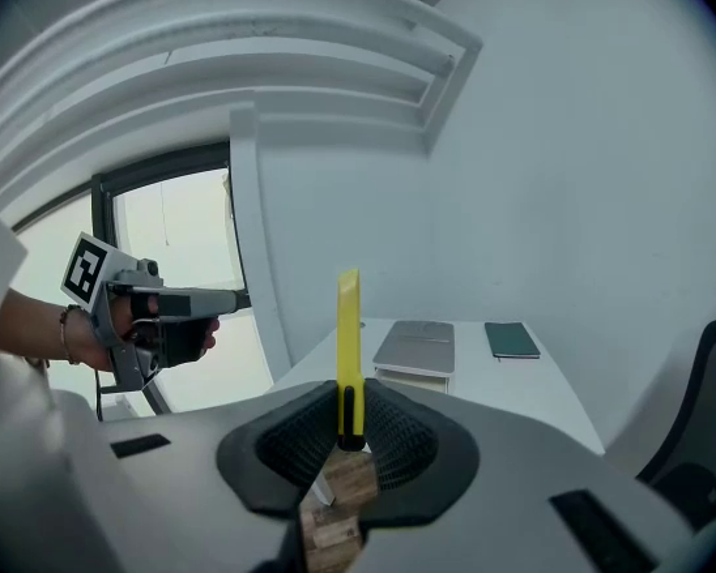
distance camera to the yellow utility knife at [346, 343]: 112 millimeters
camera range to the spot at [476, 350]: 563 millimeters
farther from lens, the spot at [209, 122] or the box at [417, 347]: The spot at [209, 122]
the spot at [290, 282] camera range: 856 millimeters
farther one between the spot at [408, 324] and the spot at [261, 303]: The spot at [261, 303]
